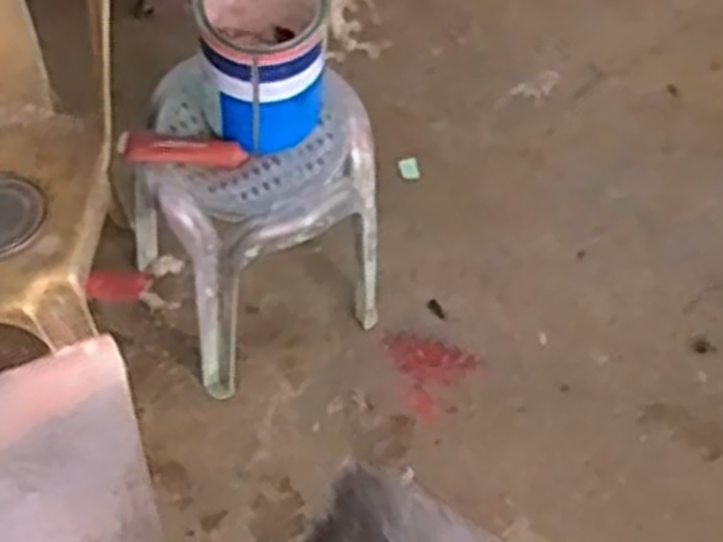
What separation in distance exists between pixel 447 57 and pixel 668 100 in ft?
1.629

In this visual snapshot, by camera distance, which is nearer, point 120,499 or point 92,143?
point 120,499

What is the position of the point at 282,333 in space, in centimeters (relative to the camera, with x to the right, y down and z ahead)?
(-14.8, 11.7, 176.6)

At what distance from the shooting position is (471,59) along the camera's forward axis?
2.093 meters

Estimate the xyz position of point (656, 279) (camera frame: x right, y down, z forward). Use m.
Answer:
(0.523, 0.023, 1.834)

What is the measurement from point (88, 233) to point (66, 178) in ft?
0.494

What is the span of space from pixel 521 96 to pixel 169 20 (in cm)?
77.4

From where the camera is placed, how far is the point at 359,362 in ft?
5.692

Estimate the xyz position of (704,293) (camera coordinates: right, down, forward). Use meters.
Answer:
(0.611, 0.047, 1.840)

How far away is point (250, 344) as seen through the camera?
174.7 centimetres

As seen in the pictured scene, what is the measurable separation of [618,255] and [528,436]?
0.399 metres

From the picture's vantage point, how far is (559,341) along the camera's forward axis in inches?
69.76

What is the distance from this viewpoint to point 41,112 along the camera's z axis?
1455 mm

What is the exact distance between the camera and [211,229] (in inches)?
53.38

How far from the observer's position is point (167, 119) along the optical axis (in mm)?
1421

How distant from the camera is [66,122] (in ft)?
4.730

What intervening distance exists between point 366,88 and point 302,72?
0.803 meters

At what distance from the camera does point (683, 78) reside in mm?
2171

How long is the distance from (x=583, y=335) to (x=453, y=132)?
0.544 metres
